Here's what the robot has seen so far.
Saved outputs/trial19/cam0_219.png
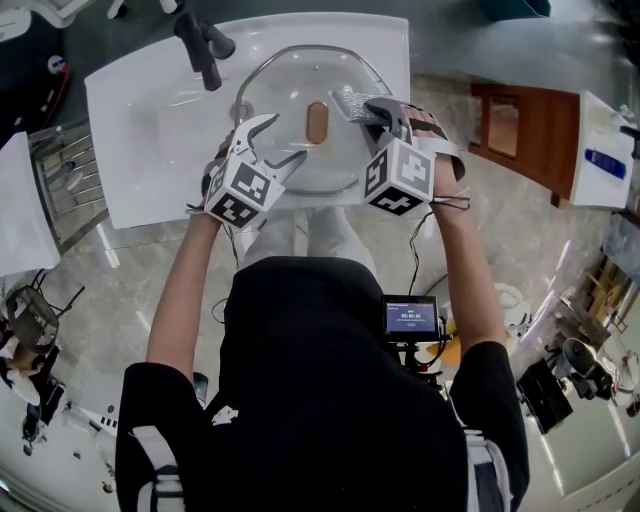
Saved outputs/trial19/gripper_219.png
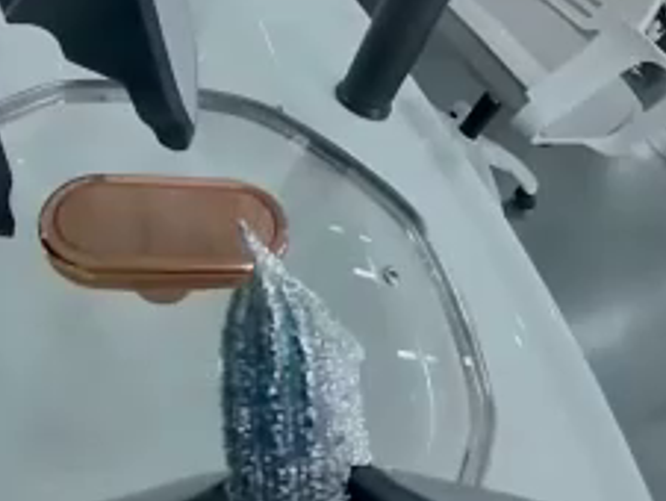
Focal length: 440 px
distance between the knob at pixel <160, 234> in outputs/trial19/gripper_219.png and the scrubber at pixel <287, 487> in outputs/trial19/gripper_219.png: 0.079 m
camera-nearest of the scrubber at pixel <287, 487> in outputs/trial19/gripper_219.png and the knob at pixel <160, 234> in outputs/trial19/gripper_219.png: the scrubber
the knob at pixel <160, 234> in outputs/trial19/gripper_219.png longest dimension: 0.074 m
